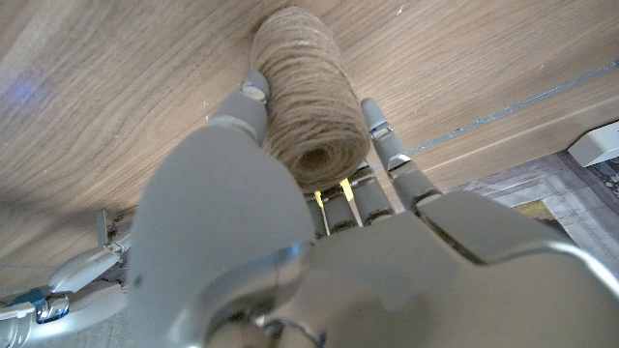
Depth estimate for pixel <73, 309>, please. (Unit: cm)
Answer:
25.0
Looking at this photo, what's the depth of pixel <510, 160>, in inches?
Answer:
18.3
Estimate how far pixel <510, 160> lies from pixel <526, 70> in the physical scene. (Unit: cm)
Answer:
29.8
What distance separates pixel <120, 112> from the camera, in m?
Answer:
0.198
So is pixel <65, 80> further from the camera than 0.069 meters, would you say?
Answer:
yes
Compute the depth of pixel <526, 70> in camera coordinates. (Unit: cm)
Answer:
24.8
